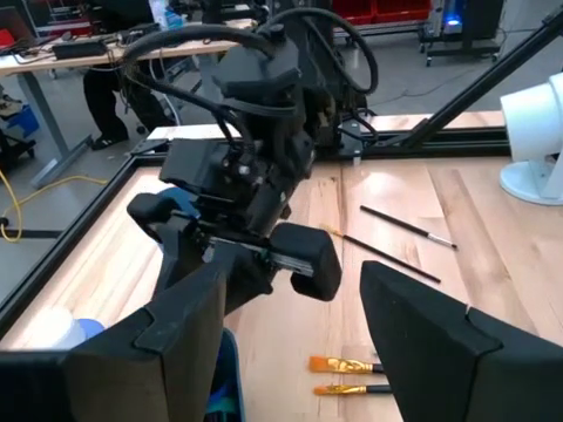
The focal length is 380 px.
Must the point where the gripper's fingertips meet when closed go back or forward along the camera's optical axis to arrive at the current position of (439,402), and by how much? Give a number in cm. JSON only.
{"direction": "back", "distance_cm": 4.0}

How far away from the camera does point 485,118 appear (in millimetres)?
732

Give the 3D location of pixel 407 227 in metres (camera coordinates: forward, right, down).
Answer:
(0.515, 0.167, 0.023)

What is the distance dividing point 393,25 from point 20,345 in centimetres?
450.3

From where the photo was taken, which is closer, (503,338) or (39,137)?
(503,338)

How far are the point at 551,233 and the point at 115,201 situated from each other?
2.097 ft

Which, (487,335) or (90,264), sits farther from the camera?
(90,264)

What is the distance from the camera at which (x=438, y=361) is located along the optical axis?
70mm

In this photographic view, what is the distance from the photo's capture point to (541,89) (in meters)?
0.493

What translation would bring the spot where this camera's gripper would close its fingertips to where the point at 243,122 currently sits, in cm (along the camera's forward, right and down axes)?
(17.2, -3.3, -8.6)

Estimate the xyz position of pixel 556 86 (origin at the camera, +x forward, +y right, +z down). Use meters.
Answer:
(0.476, 0.333, -0.152)

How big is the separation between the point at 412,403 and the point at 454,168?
2.000 feet

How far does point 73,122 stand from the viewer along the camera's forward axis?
3186 mm

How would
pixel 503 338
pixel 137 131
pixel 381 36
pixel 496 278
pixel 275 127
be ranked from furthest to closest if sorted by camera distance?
pixel 381 36 → pixel 137 131 → pixel 496 278 → pixel 275 127 → pixel 503 338

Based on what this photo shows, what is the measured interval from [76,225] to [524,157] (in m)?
0.641

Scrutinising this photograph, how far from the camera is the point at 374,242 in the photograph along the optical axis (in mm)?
499

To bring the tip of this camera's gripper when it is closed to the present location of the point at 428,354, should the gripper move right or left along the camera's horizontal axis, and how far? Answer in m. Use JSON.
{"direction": "right", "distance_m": 0.024}

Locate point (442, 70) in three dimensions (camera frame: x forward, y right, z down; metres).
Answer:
(3.437, 1.423, -1.243)

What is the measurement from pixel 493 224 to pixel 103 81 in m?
2.685

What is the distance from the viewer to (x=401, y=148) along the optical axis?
657mm

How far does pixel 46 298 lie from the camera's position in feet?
1.522

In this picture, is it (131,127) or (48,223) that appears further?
(131,127)

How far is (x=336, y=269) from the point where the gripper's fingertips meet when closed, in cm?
15.8

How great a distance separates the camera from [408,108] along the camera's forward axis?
112.91 inches

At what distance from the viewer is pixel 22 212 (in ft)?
7.396

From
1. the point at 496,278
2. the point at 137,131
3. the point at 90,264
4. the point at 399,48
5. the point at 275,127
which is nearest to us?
the point at 275,127

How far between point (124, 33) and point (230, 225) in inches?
82.51
